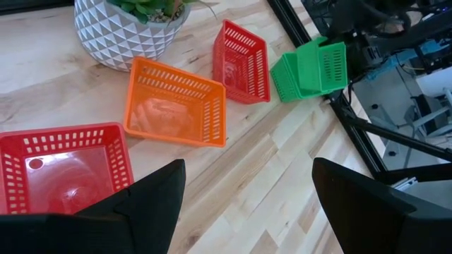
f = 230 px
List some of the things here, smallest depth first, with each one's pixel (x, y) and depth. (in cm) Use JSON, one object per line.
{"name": "white geometric plant pot", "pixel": [112, 36], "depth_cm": 28.0}
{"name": "red plastic basket", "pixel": [67, 170], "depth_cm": 28.3}
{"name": "orange plastic basket", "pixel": [165, 102], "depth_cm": 38.8}
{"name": "red plastic basket", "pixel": [240, 63], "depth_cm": 53.2}
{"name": "green plastic basket", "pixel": [284, 74], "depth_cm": 54.4}
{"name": "office chair", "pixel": [428, 119], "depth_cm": 246.7}

